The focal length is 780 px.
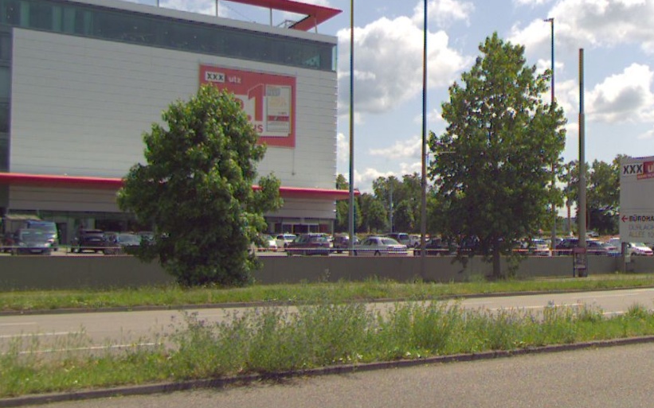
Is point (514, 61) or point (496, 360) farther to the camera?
point (514, 61)

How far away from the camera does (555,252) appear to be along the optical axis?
42.2 metres

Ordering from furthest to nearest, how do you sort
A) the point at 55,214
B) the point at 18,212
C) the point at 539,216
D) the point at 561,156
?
the point at 55,214 → the point at 18,212 → the point at 561,156 → the point at 539,216

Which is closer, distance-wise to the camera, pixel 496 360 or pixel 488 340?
pixel 496 360

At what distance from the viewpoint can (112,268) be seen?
31818 mm

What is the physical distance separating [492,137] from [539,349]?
25.7 m

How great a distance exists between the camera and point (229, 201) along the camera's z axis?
2621 cm

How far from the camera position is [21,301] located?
19.7 metres

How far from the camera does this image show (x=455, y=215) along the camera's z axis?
32.1 meters

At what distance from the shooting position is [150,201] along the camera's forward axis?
87.8 ft

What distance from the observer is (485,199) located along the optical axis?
102 feet

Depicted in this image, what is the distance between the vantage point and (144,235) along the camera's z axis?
2805 centimetres

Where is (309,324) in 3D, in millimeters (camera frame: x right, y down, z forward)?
(-166, 1199, 8203)

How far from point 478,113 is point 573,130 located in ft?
16.0

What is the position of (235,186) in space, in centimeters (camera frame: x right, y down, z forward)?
(-301, -56, 2708)

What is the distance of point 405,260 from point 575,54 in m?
12.2

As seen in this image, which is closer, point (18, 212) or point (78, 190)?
point (18, 212)

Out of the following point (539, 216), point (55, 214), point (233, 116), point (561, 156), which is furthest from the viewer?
point (55, 214)

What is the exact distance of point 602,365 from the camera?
786 cm

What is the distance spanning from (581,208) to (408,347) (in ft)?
89.2

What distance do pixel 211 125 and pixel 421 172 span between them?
8.78 metres

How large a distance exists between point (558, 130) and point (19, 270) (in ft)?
70.3

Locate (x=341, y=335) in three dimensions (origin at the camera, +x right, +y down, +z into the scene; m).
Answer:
(0.17, 1.37, 8.50)
